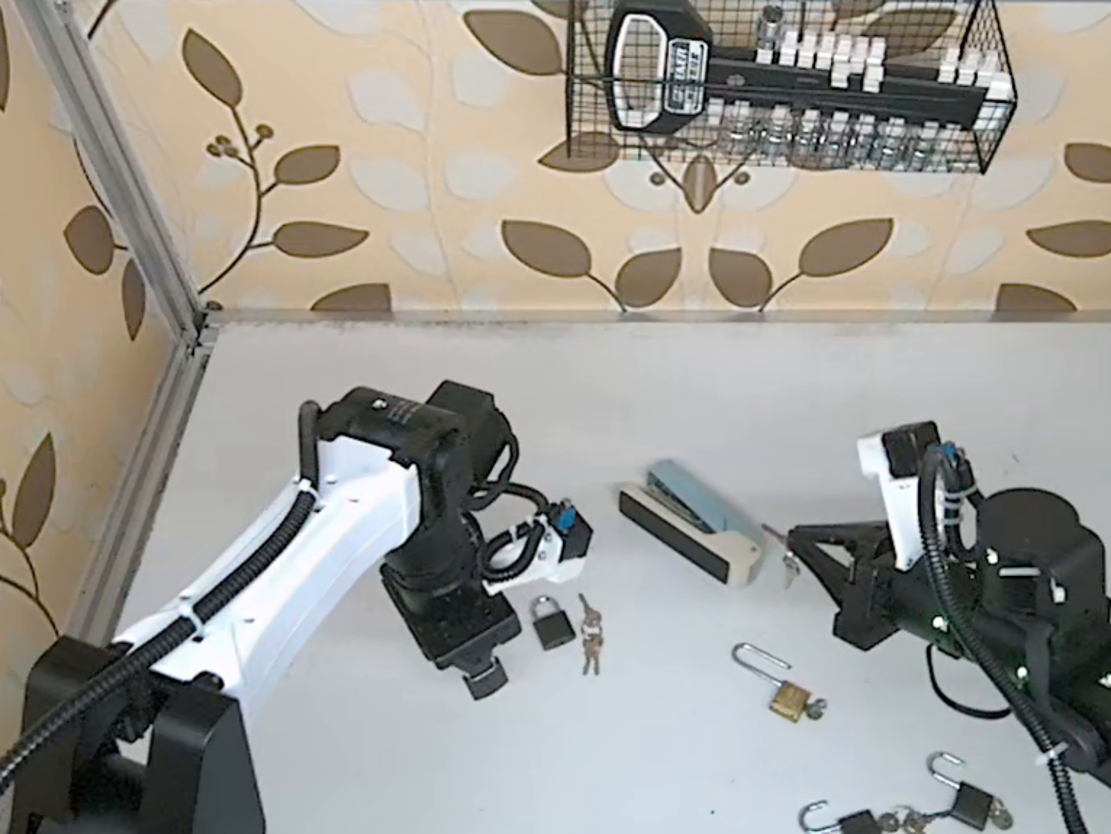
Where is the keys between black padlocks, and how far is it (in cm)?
(911, 820), 86.6 cm
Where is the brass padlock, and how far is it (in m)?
(789, 702), 0.928 m
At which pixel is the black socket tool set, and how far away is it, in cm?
(766, 89), 84.0 cm
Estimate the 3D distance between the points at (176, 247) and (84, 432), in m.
0.285
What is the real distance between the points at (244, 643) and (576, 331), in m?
0.783
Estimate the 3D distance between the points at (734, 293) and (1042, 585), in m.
0.707
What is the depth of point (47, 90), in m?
1.008
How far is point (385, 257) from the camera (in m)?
1.201
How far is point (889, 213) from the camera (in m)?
1.164
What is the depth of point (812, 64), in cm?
84.1
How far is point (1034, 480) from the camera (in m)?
1.090
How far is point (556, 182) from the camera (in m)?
1.118
